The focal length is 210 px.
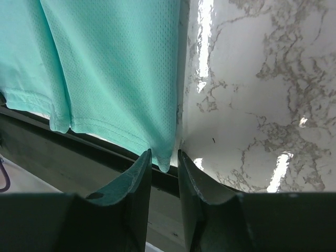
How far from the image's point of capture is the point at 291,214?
32mm

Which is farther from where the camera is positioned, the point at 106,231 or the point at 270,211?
the point at 106,231

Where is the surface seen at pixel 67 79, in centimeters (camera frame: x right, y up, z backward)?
(-7.3, 3.4, -15.0)

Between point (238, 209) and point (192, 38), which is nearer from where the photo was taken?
point (238, 209)

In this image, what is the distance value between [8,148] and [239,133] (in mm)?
407

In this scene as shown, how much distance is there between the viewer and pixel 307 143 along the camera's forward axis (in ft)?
0.331

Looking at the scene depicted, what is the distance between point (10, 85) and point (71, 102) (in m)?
0.101

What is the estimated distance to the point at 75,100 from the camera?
0.159 meters

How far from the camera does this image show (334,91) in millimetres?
84

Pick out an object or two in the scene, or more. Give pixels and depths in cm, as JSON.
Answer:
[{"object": "teal t-shirt", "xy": [115, 63], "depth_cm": 12.6}, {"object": "table", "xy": [253, 95], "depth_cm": 10.2}]

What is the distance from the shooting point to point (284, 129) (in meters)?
0.103

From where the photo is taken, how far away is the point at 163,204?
197mm

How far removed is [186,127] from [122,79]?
0.051 meters

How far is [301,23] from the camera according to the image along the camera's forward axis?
78 millimetres

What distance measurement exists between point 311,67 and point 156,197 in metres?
0.163

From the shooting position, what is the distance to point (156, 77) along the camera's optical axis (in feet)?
0.382

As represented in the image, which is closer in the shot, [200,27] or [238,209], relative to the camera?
[238,209]

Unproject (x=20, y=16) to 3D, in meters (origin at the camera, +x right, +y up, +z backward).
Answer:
(-0.111, 0.084, -0.155)
